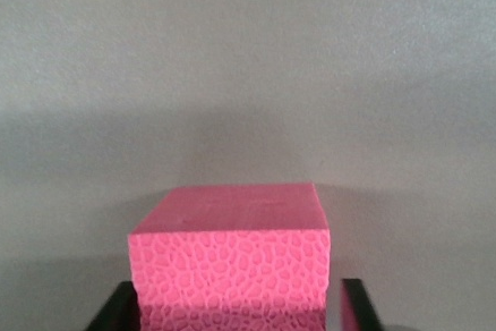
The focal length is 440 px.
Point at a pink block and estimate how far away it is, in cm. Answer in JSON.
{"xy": [230, 261], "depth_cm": 13.4}
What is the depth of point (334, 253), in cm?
19.2
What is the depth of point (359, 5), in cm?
18.0
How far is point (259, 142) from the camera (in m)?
0.19
